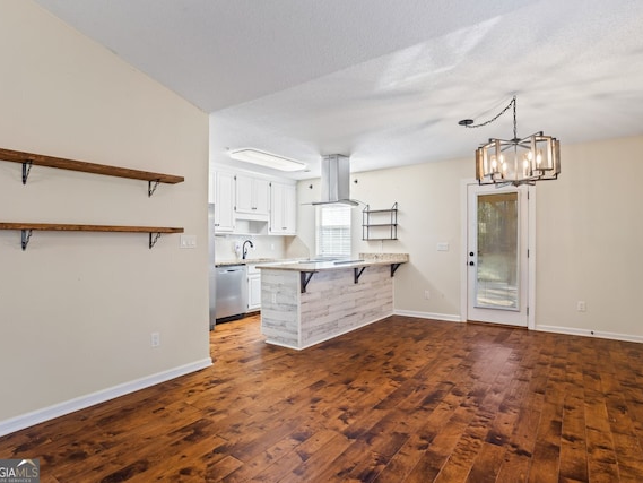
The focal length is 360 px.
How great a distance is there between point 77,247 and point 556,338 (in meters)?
5.05

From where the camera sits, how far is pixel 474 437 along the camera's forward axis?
7.11 ft

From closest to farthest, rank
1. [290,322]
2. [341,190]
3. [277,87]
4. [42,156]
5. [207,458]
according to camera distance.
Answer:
1. [207,458]
2. [42,156]
3. [277,87]
4. [290,322]
5. [341,190]

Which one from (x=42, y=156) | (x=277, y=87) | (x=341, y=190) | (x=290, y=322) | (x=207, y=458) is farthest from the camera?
(x=341, y=190)

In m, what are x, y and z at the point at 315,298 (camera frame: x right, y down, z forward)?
(-0.06, 0.66, 4.18)

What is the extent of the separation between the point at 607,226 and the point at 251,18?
14.8ft

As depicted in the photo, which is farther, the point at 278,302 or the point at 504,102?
the point at 278,302

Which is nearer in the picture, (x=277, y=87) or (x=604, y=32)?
(x=604, y=32)

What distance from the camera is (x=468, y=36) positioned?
2.32 m

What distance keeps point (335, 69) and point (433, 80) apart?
811mm

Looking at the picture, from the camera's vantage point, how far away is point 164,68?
116 inches

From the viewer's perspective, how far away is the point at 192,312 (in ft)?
11.2

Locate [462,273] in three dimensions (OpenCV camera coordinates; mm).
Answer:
(2058, 460, 5192)

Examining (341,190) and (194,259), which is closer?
(194,259)

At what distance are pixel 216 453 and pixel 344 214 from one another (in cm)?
481

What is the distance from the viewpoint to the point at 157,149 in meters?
3.15

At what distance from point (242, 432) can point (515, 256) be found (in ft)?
13.7

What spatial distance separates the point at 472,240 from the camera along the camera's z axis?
5130mm

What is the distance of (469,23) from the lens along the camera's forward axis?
2196mm

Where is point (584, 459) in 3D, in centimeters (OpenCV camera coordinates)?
(143, 118, 192)

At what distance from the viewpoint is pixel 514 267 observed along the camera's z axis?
484 centimetres

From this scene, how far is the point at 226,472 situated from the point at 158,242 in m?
1.98

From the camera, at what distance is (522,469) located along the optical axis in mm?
1841
